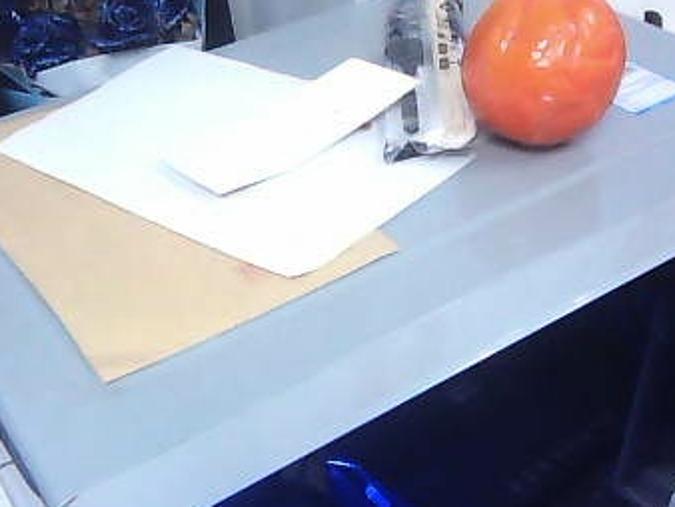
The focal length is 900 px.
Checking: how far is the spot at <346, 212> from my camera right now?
Depth: 0.427 metres.

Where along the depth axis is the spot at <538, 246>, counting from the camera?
It's 0.404 metres away.

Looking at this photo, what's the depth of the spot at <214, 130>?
Around 0.491 metres.

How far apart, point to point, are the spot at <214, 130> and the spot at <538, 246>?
Close to 0.188 metres.

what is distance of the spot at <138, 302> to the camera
That's 0.381 metres.

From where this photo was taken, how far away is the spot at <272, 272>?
Roughly 0.393 metres from the viewpoint.

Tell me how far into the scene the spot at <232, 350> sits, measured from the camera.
Looks like 0.356 metres.

